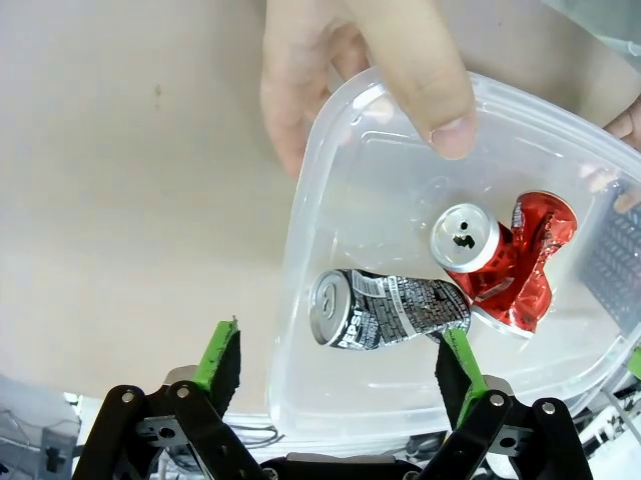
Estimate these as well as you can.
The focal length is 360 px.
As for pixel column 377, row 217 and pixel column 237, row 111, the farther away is pixel column 377, row 217.
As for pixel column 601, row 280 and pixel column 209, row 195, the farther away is pixel column 601, row 280.
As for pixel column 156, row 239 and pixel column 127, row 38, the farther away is pixel column 156, row 239.
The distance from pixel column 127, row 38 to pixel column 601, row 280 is 24.0 inches.
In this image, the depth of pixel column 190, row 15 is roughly 9.0 inches.
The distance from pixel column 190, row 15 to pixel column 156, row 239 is 8.0 inches.
